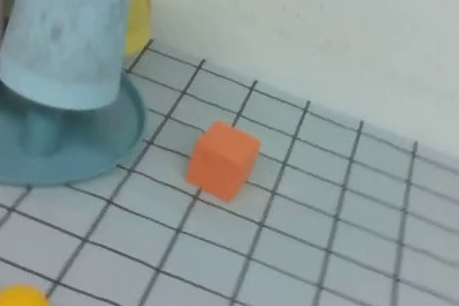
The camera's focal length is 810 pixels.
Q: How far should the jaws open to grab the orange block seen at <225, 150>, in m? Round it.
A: Roughly 0.04 m
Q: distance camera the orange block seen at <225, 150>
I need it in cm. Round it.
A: Roughly 53 cm
